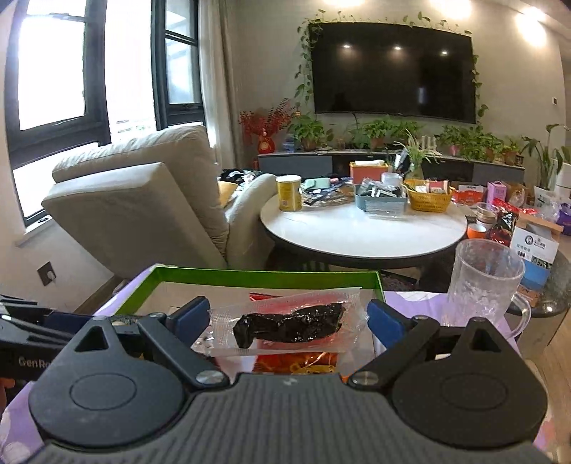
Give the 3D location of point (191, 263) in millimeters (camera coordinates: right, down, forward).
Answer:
(-265, 69, 685)

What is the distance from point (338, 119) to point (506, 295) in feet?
7.633

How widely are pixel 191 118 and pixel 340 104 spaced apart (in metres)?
1.297

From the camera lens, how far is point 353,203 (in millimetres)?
949

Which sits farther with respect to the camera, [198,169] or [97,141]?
[97,141]

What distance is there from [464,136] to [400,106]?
0.660 metres

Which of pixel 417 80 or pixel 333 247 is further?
pixel 417 80

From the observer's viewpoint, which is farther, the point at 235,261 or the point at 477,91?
the point at 477,91

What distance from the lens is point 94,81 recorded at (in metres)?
0.953

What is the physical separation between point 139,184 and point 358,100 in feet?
7.083

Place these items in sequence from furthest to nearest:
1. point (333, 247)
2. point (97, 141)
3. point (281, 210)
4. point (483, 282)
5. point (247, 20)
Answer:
point (247, 20)
point (97, 141)
point (281, 210)
point (333, 247)
point (483, 282)

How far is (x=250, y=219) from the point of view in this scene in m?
0.863

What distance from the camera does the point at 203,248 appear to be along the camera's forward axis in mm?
674

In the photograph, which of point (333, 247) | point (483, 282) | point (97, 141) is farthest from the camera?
point (97, 141)

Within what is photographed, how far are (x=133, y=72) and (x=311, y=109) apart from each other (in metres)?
1.543

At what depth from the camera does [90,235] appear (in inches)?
25.49

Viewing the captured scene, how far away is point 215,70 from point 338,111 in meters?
1.131

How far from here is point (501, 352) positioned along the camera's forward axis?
2.20 inches

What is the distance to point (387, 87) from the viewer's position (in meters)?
1.950

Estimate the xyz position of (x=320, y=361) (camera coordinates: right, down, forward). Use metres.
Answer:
(0.027, 0.104, 0.204)

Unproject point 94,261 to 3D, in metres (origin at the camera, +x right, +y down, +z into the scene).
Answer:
(-0.987, 0.118, 1.076)

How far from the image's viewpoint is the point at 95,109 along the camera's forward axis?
40.05 inches

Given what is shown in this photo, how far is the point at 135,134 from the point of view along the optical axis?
4.751 ft
